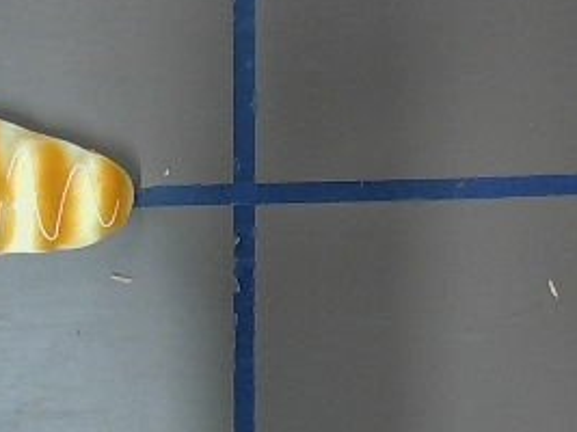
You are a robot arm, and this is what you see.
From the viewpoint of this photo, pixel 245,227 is 46.4 centimeters away.
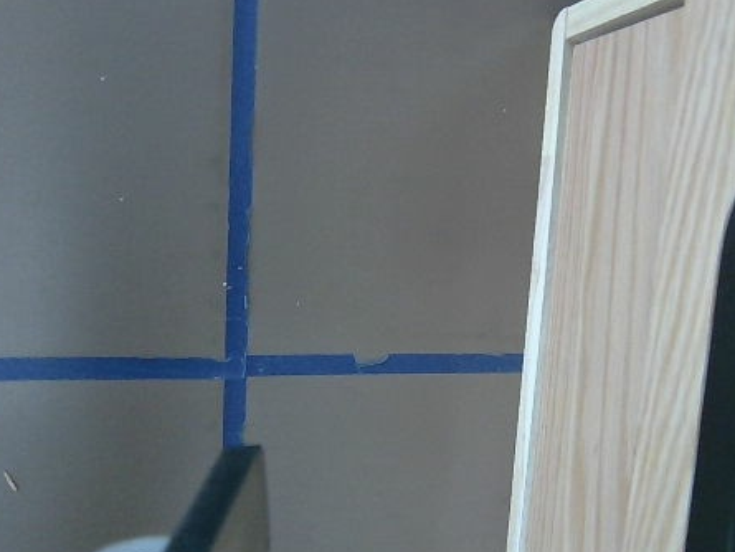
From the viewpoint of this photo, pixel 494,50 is 34.9 centimeters away.
